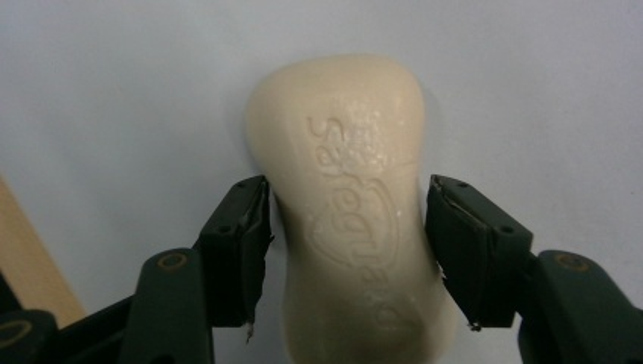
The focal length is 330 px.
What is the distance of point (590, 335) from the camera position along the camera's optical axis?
0.048m

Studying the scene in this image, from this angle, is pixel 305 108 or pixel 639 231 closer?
pixel 305 108

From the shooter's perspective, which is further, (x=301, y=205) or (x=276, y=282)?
(x=276, y=282)

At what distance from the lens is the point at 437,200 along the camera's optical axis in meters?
0.085

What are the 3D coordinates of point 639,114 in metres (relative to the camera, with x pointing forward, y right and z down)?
(0.119, 0.115, -0.024)

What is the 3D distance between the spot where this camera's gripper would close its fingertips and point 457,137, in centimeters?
4.5

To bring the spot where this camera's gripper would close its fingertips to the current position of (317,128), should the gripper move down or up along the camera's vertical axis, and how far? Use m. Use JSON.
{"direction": "up", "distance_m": 0.019}

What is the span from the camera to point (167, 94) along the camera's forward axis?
0.359 ft

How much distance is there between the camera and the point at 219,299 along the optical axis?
6.9 centimetres

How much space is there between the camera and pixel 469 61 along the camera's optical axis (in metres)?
0.115

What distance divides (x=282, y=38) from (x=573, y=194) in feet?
0.386

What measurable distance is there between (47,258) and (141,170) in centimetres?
4.4

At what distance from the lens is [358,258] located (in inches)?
2.93

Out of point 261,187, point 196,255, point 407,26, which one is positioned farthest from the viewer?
point 407,26

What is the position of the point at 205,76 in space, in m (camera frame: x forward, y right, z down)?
(0.110, -0.039, -0.035)

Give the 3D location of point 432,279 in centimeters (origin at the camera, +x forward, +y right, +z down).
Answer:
(8.0, 2.7, 2.4)

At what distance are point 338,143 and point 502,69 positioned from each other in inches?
3.13

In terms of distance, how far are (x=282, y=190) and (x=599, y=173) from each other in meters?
0.118

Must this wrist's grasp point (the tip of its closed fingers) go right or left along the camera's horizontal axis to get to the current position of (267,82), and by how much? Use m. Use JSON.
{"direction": "left", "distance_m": 0.022}

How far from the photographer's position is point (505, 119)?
116mm

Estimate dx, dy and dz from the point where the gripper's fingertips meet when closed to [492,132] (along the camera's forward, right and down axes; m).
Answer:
(0.004, 0.052, -0.024)

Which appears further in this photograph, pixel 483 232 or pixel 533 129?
pixel 533 129

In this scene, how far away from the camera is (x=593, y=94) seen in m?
0.118

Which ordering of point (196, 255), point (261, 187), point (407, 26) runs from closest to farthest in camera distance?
point (196, 255) < point (261, 187) < point (407, 26)

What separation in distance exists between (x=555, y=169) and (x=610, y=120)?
0.088 ft

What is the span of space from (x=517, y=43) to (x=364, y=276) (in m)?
0.101

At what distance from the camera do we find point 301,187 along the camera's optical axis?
7.6 centimetres
